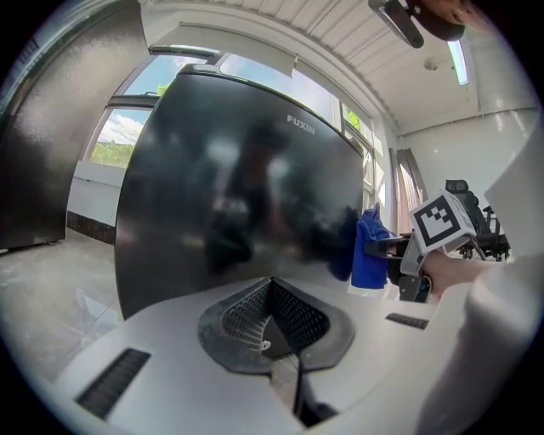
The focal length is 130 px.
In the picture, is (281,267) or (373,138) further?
(373,138)

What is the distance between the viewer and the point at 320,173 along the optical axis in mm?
195

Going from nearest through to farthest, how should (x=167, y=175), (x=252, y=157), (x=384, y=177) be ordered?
(x=167, y=175), (x=252, y=157), (x=384, y=177)

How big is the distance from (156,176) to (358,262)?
35.0 centimetres

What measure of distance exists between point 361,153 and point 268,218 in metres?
0.30

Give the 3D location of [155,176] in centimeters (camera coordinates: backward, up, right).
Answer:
(-10.8, 4.3, -12.5)

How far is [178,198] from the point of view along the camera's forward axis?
0.12 metres

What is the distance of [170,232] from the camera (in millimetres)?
116

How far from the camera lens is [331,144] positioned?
8.11 inches

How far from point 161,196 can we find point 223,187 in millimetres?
70

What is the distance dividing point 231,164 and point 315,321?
0.16 metres

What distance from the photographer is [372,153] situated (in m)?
1.81

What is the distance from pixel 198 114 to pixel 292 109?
0.458 ft

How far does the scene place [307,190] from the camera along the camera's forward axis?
0.602 feet

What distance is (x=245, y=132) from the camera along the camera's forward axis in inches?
5.63

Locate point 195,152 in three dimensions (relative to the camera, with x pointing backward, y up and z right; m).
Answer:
(-0.124, 0.071, -0.085)

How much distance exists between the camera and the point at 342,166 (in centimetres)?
22.1

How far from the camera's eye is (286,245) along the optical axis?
6.83 inches

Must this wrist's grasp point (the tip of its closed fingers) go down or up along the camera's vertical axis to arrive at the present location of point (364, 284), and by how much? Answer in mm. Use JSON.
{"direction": "down", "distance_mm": 81}

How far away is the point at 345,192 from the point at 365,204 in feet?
7.06

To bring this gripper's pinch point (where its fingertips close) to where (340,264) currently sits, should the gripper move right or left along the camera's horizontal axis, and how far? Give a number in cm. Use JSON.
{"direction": "right", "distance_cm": 12.9}

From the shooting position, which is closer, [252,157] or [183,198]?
[183,198]

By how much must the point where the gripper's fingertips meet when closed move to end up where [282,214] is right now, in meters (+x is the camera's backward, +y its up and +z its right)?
(-0.058, 0.055, 0.007)

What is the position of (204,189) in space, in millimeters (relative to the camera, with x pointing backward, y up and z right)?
(-129, 28, -73)

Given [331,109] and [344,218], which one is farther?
[331,109]

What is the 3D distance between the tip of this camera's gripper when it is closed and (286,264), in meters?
0.07

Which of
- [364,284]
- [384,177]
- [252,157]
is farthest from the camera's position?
[384,177]
